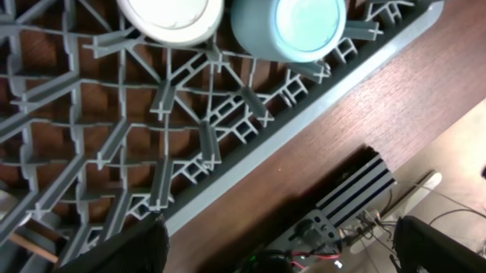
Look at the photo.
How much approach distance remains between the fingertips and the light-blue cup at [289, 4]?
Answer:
12.2 centimeters
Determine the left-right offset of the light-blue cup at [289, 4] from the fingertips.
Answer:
right 0.4 centimeters
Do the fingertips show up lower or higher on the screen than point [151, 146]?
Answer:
lower
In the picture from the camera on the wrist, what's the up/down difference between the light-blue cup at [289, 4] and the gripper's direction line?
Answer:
up 6.5 centimeters
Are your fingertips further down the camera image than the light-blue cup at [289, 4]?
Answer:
yes
